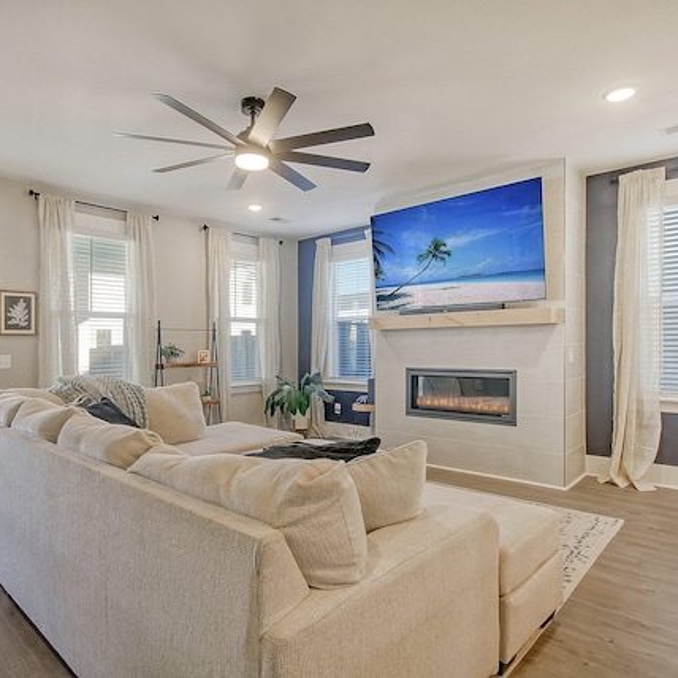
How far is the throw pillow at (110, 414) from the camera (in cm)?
332.6
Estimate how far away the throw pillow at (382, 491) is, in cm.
157.3
